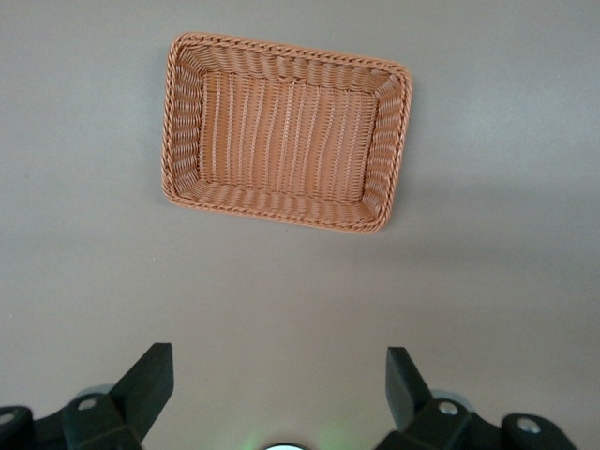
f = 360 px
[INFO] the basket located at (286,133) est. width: 34.1 cm
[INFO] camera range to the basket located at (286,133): 57.5 cm
